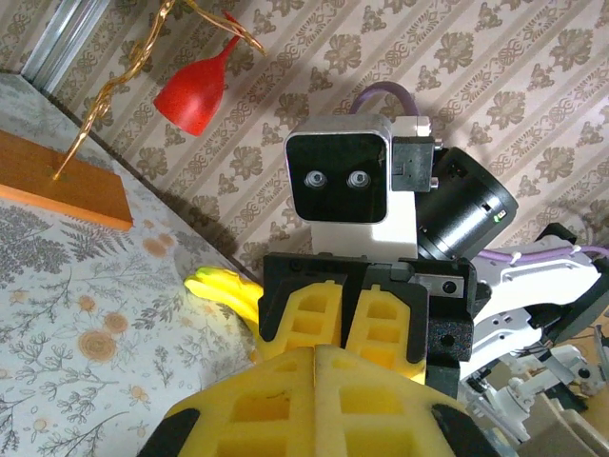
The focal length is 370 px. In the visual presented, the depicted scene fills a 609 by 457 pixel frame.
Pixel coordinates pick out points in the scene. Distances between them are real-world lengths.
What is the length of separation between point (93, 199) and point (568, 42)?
31.63 inches

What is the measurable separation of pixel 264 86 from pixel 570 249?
0.55 meters

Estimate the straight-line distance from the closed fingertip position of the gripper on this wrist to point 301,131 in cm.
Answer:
9.2

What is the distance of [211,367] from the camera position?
0.50 metres

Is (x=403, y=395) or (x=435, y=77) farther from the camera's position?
(x=435, y=77)

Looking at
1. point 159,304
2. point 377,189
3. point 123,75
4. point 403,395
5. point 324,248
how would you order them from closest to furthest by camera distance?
point 403,395 → point 377,189 → point 324,248 → point 123,75 → point 159,304

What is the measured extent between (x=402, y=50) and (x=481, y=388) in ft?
2.86

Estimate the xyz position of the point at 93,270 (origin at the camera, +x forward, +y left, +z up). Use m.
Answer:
(0.466, 0.271, -0.053)

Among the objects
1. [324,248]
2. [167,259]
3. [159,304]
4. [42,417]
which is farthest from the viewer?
[167,259]

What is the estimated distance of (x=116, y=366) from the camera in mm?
395

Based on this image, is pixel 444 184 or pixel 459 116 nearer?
pixel 444 184

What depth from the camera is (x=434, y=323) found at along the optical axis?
0.17m

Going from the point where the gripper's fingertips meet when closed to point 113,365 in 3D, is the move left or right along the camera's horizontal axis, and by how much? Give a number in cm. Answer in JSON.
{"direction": "left", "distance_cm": 20.9}

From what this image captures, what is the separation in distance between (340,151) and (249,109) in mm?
603

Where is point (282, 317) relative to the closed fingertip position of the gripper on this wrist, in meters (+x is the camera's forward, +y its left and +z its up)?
(0.044, 0.011, 0.002)

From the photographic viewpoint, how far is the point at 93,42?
2.296 feet

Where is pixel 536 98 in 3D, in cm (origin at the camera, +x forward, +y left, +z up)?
(64.7, -40.3, 23.0)

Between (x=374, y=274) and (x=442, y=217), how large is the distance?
9.2cm

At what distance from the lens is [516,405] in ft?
4.18

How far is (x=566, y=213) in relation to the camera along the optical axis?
69.9 centimetres

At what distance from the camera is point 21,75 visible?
0.69 metres

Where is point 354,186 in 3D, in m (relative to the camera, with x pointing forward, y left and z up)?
(0.155, -0.019, 0.018)

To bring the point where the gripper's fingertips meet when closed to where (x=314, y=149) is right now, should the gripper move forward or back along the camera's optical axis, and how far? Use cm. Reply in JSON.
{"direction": "forward", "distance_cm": 5.7}

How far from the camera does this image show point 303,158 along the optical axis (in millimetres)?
154

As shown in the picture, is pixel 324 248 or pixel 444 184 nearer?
pixel 324 248

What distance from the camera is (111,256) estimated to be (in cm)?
50.8

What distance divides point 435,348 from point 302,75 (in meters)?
0.61
